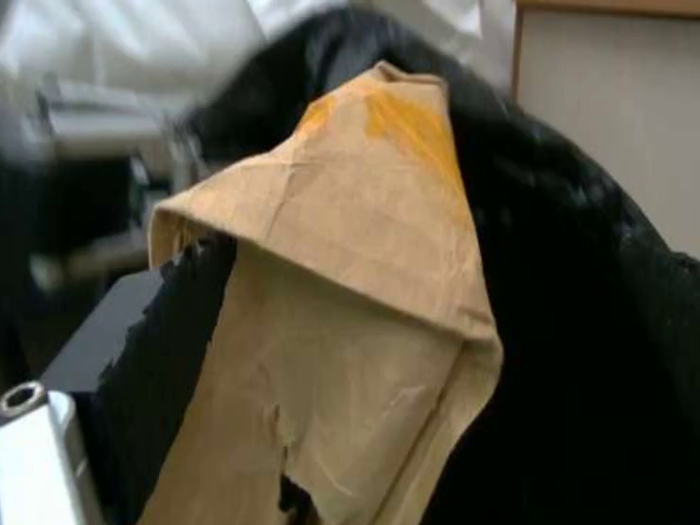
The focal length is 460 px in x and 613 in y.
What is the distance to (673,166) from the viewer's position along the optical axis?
331 mm

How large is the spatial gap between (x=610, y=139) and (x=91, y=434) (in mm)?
428

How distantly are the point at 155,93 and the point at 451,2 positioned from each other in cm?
29.9

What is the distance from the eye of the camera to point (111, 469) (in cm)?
8.0

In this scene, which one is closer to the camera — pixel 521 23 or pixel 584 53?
pixel 584 53

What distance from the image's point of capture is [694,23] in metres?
0.298

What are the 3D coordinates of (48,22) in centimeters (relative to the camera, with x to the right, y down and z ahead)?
(-27.0, -16.3, 42.9)

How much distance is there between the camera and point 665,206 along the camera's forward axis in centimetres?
34.1

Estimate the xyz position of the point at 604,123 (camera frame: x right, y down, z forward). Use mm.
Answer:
(231, -95, 394)

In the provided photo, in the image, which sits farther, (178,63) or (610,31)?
(178,63)

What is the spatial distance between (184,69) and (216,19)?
0.048 meters

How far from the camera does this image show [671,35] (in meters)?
0.317

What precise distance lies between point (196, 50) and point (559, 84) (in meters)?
0.360

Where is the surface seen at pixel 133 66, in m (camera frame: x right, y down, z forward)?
(-0.204, -0.140, 0.448)

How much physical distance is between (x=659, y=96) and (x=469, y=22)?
0.603ft

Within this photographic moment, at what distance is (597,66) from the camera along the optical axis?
394 mm

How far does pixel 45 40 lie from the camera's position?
43.2 centimetres

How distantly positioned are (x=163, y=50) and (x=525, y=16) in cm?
37.7

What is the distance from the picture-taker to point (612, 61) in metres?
0.375

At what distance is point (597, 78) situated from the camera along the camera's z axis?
1.298 ft
